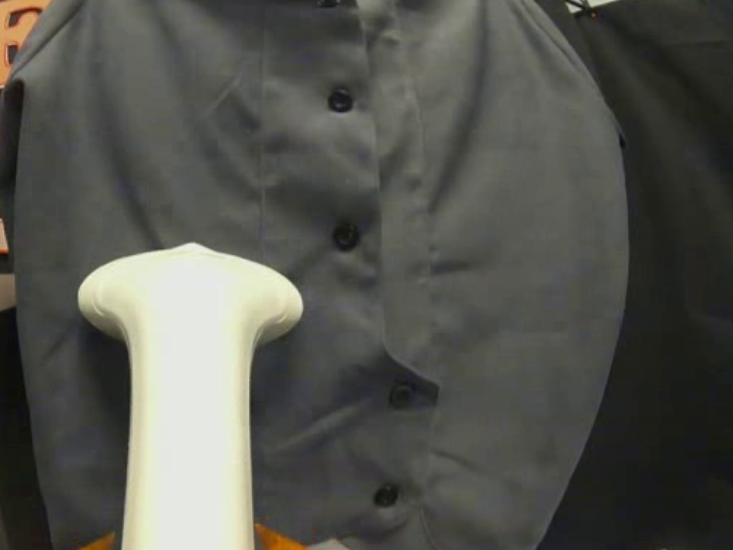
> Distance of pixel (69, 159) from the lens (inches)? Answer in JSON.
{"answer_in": 9.5}
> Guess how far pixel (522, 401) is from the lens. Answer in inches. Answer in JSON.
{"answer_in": 12.1}
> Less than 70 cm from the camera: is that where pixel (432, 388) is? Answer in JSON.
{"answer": true}
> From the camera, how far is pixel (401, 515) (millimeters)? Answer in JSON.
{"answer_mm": 292}
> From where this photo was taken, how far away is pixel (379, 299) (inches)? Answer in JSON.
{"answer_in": 11.4}
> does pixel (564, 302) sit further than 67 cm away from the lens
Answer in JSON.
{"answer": false}
